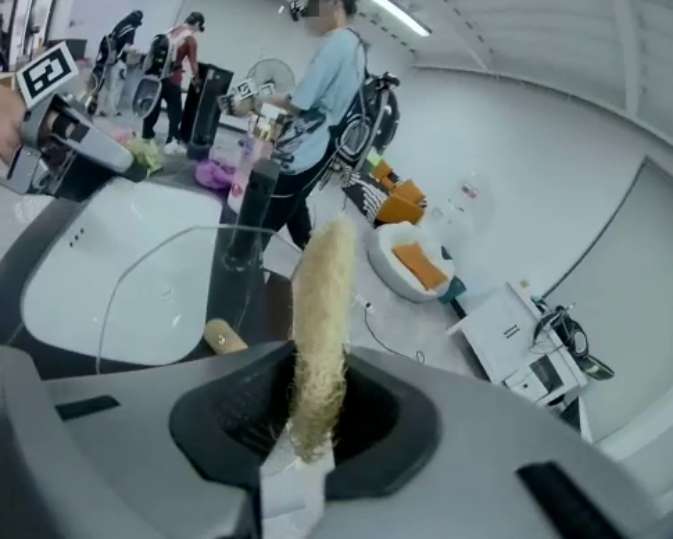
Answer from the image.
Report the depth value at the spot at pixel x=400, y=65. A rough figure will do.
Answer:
About 300 cm.
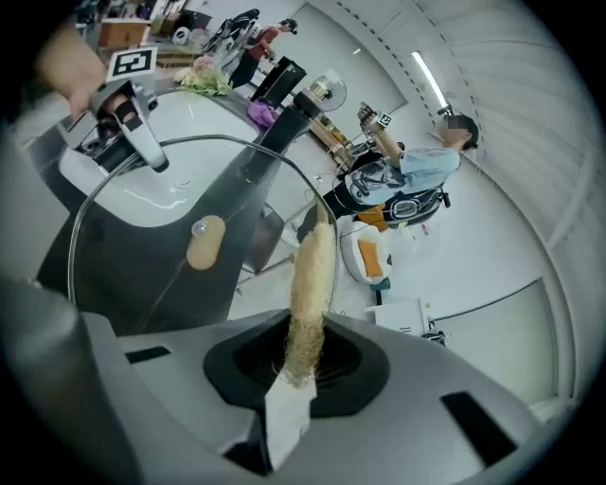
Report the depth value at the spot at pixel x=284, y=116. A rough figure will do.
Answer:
About 18 cm.
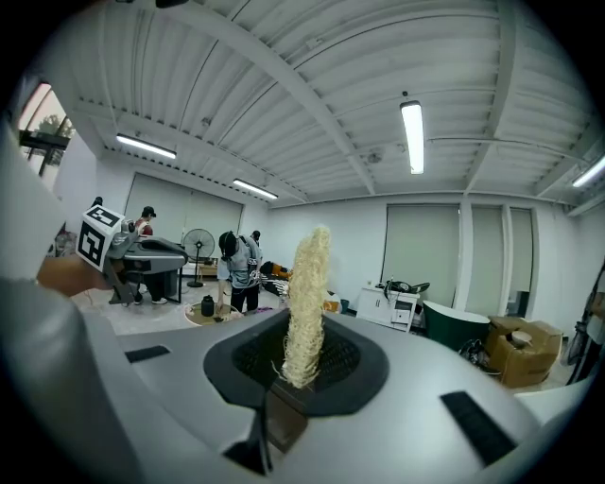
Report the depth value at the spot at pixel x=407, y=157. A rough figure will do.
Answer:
About 179 cm.
